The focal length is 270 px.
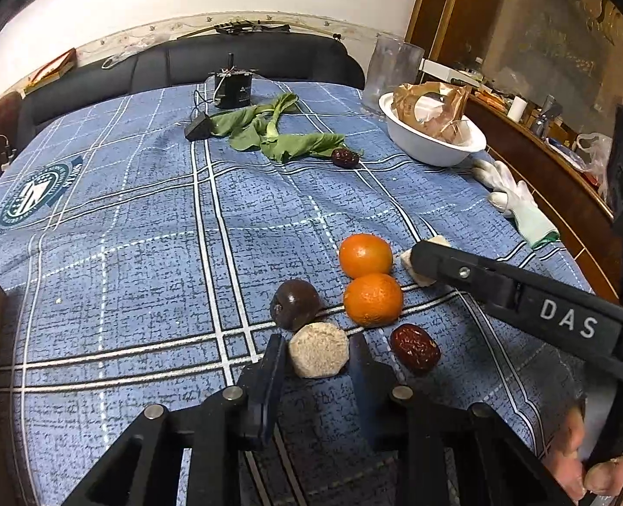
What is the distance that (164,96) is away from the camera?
0.377 m

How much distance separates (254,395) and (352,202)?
0.558ft

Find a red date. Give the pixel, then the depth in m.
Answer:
[415,348], 0.122 m

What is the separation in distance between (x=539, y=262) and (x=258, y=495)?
0.929 feet

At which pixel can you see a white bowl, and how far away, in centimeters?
[427, 142], 25.8 centimeters

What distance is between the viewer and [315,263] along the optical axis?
164 millimetres

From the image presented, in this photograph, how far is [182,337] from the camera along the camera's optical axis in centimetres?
11.9

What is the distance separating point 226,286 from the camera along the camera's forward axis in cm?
14.3

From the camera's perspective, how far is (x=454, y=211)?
0.225m

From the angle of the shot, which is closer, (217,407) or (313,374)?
(217,407)

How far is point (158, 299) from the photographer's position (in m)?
0.130

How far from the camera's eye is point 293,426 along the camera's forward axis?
0.327 ft

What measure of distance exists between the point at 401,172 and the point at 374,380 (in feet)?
0.765

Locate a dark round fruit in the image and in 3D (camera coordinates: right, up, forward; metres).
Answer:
[295, 304], at (-0.007, -0.024, 0.121)

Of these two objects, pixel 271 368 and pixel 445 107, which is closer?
pixel 271 368

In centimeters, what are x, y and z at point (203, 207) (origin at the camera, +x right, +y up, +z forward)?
(-8.0, 3.5, 18.4)

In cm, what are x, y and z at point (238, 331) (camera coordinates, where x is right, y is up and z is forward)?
(-3.7, -4.0, 12.7)

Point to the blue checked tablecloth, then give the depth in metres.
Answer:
(146,250), 0.148 metres

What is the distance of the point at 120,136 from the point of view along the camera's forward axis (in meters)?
0.264

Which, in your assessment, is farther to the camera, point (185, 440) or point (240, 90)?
point (240, 90)

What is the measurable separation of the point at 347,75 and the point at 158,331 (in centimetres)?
128.3
